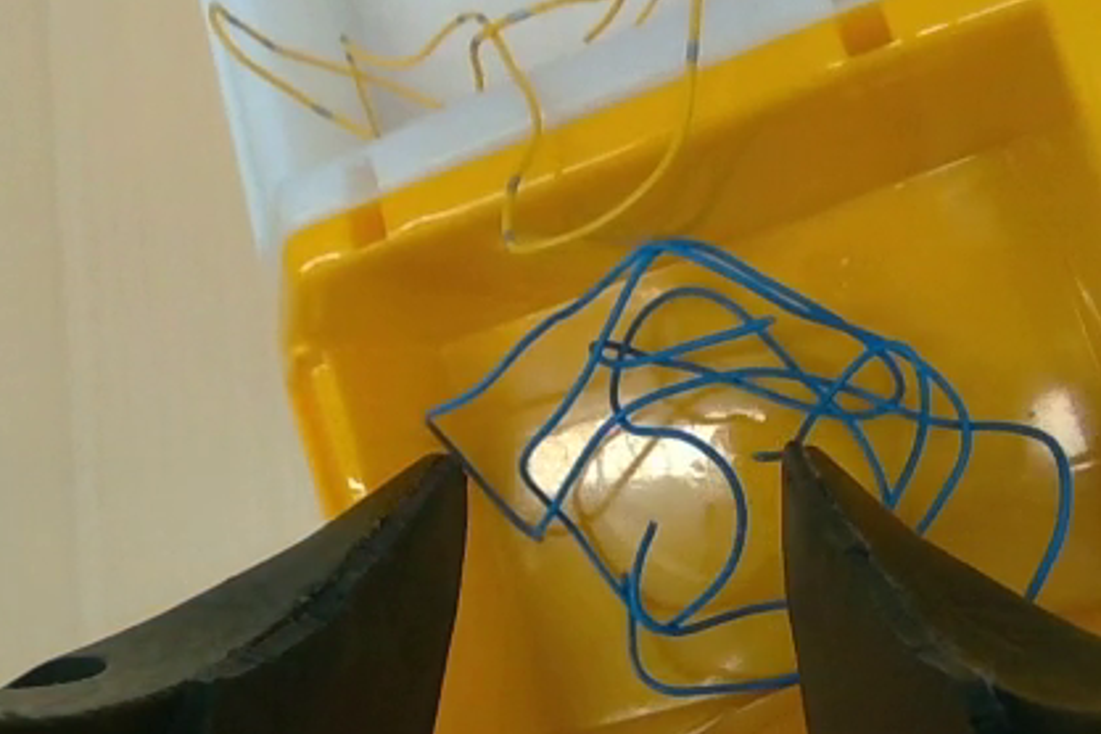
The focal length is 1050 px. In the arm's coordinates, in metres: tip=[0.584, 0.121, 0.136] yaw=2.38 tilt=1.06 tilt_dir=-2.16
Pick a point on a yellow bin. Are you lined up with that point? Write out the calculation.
Yellow bin: pixel (943, 159)
Spot straight below the gripper: (756, 484)
Error right in the image: about 0.045 m
Error up in the image: about 0.068 m
Image right, in the arm's axes = (cos(yaw), sin(yaw)) = (cos(2.38), sin(2.38)) = (-0.724, 0.690)
Image up, in the arm's axes = (-sin(yaw), cos(yaw)) = (-0.690, -0.724)
Move = error right * image right + error up * image up = 0.045 * (-0.724, 0.690) + 0.068 * (-0.690, -0.724) = (-0.079, -0.018) m
New position = tip + move = (0.584, 0.121) + (-0.079, -0.018) = (0.505, 0.103) m
Distance to move = sqrt((-0.079)^2 + (-0.018)^2) = 0.081 m
Lined up (within 0.02 m)? 0.081 >= 0.02, so no
